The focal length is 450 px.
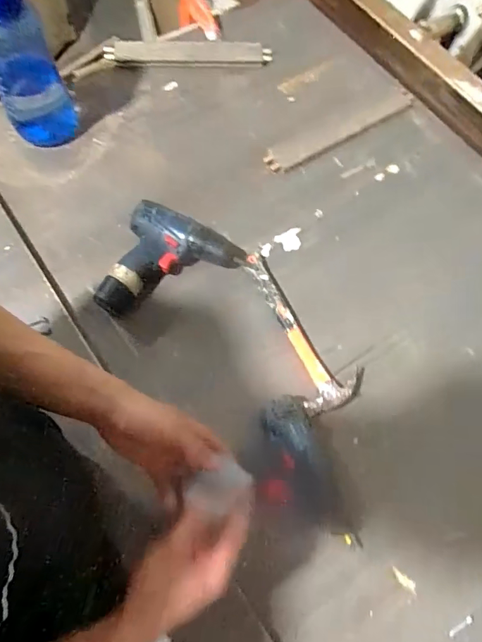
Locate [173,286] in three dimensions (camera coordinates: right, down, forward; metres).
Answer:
(-0.103, -0.051, 0.695)

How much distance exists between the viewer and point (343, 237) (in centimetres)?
76.4

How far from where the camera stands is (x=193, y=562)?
383 mm

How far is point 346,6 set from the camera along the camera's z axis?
0.964 m

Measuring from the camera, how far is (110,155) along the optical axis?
788 millimetres

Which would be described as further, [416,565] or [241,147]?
[241,147]

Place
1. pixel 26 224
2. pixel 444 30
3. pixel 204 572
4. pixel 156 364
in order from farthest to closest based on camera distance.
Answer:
1. pixel 444 30
2. pixel 26 224
3. pixel 156 364
4. pixel 204 572

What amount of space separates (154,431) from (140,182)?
493 mm

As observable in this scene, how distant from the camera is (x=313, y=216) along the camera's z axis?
2.537 feet

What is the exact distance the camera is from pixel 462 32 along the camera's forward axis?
3.206 ft

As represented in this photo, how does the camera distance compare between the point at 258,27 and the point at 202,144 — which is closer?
the point at 202,144

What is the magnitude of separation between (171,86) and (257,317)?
48.6 cm

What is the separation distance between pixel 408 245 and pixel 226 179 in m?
0.321

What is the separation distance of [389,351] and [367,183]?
31.6 centimetres

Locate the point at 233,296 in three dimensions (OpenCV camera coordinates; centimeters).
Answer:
(-1.2, -3.5, 69.1)

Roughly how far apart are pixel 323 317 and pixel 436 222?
10.20 inches

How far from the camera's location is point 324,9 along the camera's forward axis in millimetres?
1005

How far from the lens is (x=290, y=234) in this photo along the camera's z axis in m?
0.754

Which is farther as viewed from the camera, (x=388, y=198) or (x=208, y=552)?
(x=388, y=198)

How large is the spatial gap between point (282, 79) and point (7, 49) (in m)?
0.470

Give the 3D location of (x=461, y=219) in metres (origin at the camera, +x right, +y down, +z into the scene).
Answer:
(0.360, -0.164, 0.762)

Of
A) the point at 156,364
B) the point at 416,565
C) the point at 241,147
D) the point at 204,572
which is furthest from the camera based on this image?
the point at 241,147

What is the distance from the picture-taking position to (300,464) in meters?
0.553
